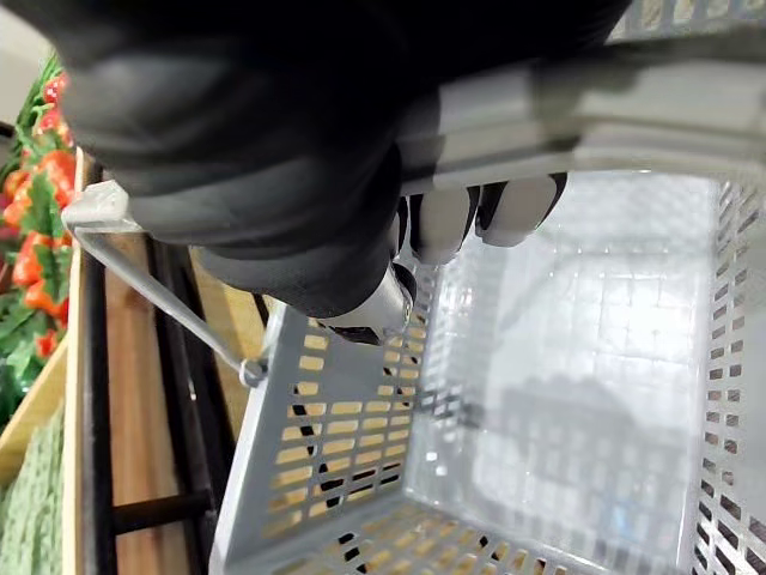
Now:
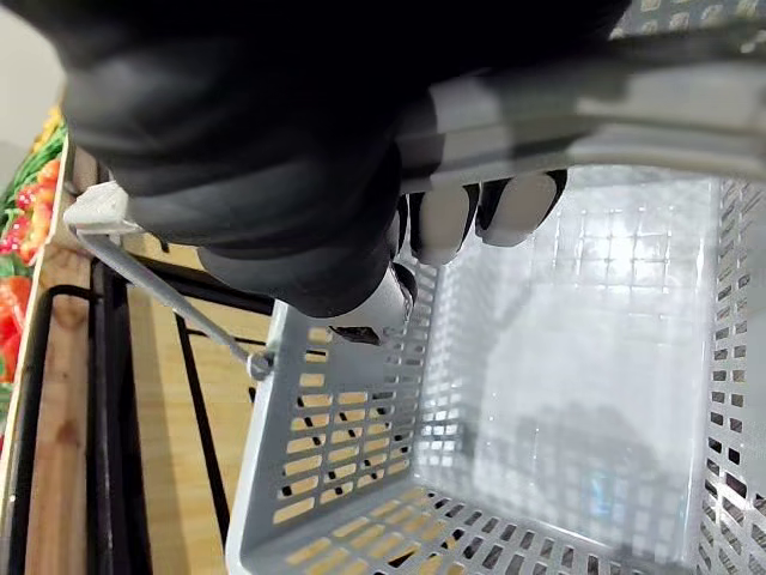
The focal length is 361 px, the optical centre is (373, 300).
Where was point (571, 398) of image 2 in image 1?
[692, 251]
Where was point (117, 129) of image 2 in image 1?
on the gripper
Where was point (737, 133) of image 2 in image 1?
on the gripper
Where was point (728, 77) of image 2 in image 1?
on the gripper
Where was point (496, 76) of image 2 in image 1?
on the gripper
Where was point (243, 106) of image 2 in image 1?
on the gripper
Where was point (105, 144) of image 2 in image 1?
on the gripper
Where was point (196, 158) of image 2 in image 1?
on the gripper
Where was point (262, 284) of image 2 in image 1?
on the gripper
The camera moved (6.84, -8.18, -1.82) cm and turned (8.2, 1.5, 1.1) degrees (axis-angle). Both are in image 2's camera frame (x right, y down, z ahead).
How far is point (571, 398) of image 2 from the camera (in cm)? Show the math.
In image 1: (692, 251)
Lens distortion: small
With the camera's turn undone = (692, 251) rotated by (-8.2, -1.5, -1.1) degrees = (672, 298)
Parallax in x = 672 - 571 = 101 px
Pixels from centre = 672 - 373 = 299 px
Depth = (focal length × move right - pixels from centre × move ahead) / parallax = (361 × 6.84 - 299 × (-1.82)) / 101 = (2469.24 - (-544.18)) / 101 = 3013.42 / 101 = 29.8 cm
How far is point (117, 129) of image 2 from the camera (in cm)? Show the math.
In image 1: it moves with the camera, so can't triangulate
Depth by eye ≈ 4.6 cm
